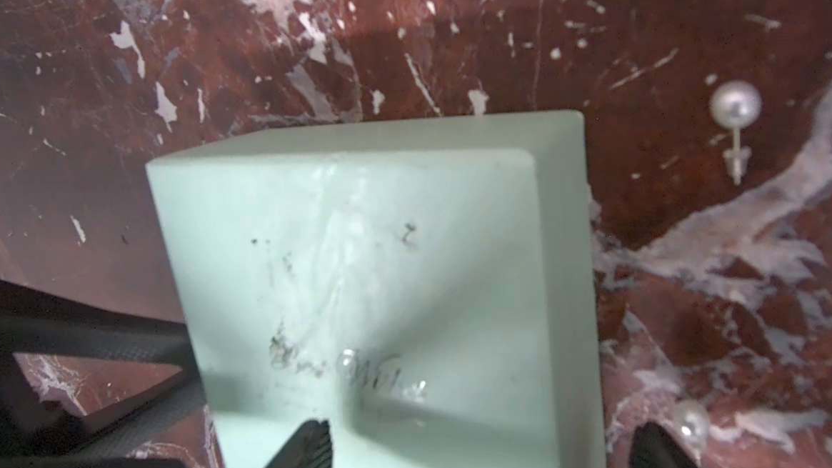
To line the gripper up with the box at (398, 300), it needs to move 1.5 cm left.
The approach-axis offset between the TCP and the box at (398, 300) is 0.5 cm.
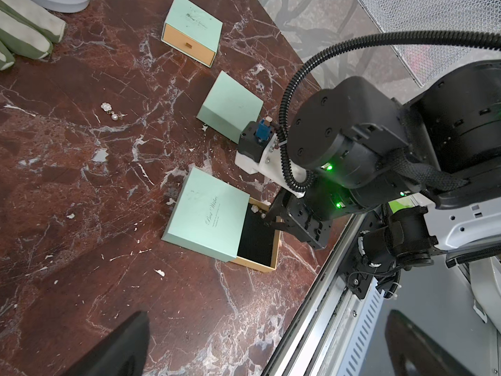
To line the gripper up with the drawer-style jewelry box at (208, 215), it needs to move 7.7 cm left.
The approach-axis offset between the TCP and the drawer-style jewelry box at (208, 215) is 20.1 cm.
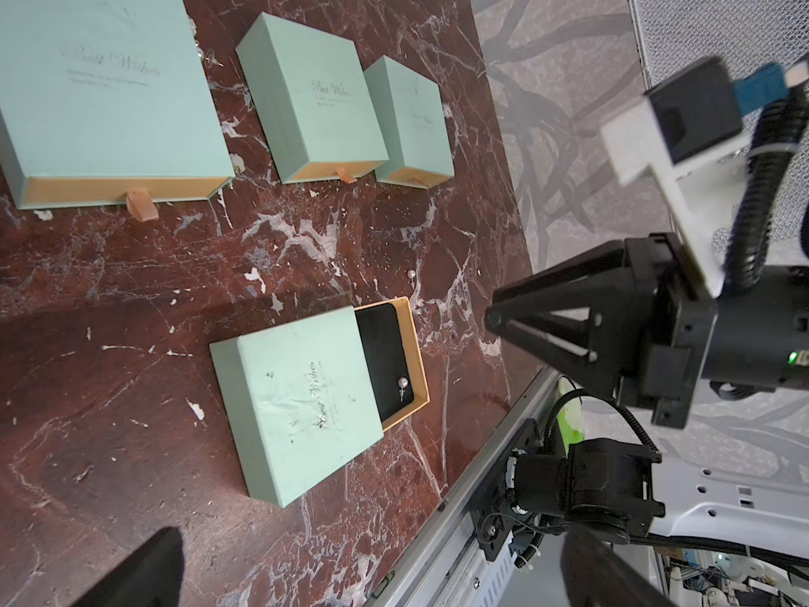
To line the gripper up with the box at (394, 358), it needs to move 2.0 cm right.
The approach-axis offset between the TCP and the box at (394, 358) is 21.8 cm.
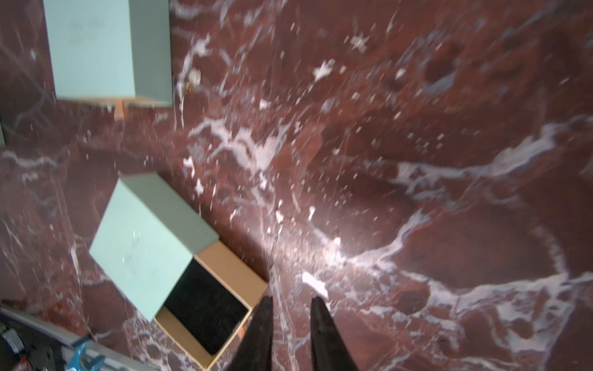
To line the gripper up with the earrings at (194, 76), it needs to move 8.3 cm left.
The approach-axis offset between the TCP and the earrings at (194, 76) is 13.4 cm.
